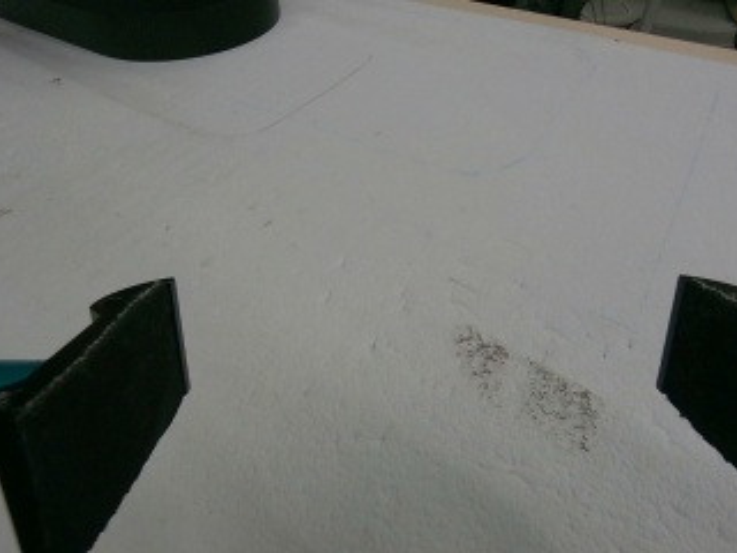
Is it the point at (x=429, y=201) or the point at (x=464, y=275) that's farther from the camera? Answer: The point at (x=429, y=201).
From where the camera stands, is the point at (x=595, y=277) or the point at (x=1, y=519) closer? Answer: The point at (x=1, y=519).
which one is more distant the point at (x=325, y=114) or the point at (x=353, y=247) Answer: The point at (x=325, y=114).
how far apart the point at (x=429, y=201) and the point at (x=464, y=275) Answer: Approximately 1.9 inches.
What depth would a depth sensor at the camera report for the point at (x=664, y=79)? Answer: Approximately 12.1 inches.
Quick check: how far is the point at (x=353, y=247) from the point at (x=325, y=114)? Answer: Approximately 4.5 inches.
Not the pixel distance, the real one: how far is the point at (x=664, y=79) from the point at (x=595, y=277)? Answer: Approximately 7.6 inches.
